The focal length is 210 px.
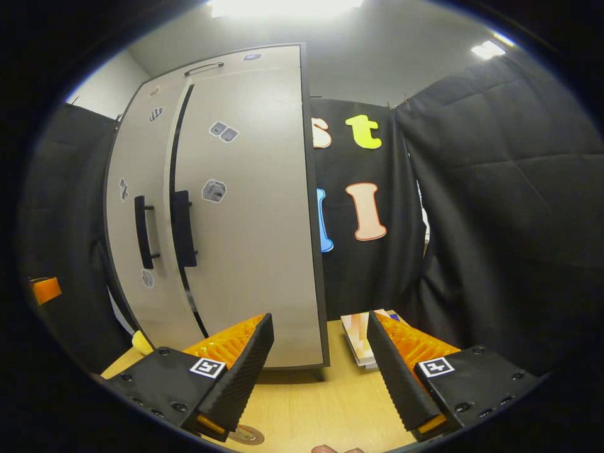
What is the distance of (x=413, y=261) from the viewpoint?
939mm

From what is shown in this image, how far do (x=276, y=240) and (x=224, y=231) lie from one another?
8.9cm

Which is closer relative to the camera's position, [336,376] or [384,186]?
[336,376]

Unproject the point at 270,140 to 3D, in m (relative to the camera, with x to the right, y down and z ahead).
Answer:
(-0.057, -0.169, 0.316)

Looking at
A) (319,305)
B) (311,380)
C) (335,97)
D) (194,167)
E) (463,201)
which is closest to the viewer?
(194,167)

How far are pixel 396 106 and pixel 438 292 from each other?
1.36 metres

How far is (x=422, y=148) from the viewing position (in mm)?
853

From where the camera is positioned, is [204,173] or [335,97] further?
[335,97]

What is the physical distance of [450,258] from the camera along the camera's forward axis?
2.434ft

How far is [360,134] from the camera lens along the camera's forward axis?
1.00m

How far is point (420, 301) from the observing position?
35.42 inches

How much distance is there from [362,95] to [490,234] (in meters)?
1.33

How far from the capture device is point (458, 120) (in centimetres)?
55.7

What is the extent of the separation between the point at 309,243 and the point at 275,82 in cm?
37.5

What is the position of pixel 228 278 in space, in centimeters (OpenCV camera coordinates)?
(-12.9, 10.1, 32.0)

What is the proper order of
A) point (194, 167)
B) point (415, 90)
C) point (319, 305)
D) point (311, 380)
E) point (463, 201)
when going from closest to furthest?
point (194, 167) → point (319, 305) → point (311, 380) → point (463, 201) → point (415, 90)

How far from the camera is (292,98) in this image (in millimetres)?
317

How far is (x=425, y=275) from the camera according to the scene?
91.9 centimetres

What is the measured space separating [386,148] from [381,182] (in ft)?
0.88

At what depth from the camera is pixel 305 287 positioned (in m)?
0.35

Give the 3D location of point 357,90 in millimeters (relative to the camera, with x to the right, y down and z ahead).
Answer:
(385, -1170, 1142)

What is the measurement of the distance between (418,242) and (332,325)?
2.179 ft

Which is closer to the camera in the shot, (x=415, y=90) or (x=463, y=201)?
(x=463, y=201)
